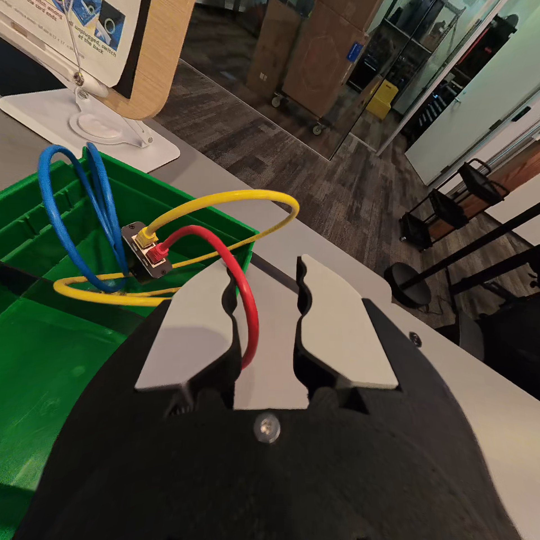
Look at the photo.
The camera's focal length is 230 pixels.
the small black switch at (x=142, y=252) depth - 185mm
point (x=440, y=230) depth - 2208mm
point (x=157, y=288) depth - 295mm
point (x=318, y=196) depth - 2025mm
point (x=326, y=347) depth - 73mm
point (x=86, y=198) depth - 265mm
